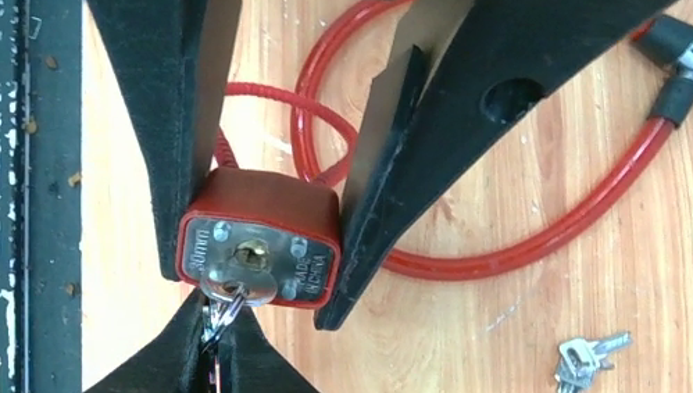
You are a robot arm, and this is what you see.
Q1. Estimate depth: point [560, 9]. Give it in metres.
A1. 0.078 metres

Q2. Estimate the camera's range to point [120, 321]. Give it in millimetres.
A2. 317 millimetres

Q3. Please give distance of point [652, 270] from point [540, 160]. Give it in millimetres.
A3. 86 millimetres

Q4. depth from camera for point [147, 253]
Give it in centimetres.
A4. 32.3 centimetres

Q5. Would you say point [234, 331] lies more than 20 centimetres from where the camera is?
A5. no

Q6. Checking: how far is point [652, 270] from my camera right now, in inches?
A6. 14.2 inches

